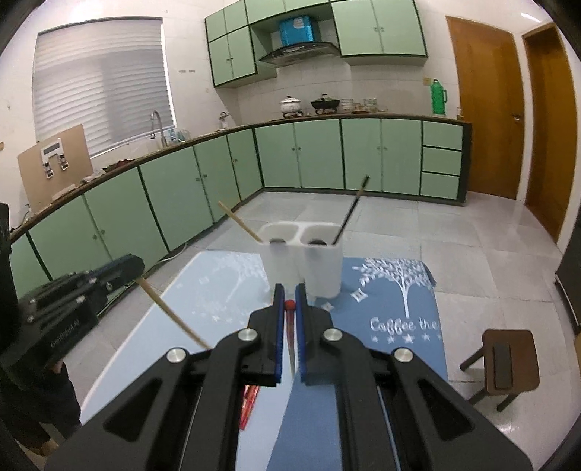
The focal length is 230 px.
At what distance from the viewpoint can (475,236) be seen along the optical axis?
1282 millimetres

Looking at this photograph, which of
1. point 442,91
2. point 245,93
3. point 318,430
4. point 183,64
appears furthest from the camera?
point 245,93

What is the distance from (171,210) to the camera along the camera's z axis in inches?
59.51

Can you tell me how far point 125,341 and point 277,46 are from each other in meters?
3.024

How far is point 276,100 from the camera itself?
2458 mm

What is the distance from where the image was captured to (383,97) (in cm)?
194.6

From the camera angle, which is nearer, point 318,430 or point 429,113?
point 318,430

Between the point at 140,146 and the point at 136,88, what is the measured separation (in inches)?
23.59

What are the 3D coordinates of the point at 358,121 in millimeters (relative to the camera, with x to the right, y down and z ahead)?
(598, -995, 1756)

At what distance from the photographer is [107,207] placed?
3.488ft

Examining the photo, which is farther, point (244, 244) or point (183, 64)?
point (183, 64)

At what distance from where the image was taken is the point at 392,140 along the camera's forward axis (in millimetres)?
1704

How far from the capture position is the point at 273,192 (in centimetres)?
251.1

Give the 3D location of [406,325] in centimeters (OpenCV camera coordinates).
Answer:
(19.4, 15.1, 32.7)

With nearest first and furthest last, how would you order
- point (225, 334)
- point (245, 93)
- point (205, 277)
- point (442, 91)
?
1. point (225, 334)
2. point (205, 277)
3. point (442, 91)
4. point (245, 93)

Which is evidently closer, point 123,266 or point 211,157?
point 123,266

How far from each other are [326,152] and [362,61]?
42.01 inches

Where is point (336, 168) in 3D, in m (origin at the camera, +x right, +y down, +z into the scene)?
(0.441, -0.638, 2.094)

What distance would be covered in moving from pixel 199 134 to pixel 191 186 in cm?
98.7

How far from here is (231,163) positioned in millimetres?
2019

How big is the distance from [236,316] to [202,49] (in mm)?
2950

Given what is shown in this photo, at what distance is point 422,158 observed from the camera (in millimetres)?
1664

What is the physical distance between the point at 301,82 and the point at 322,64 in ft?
1.122
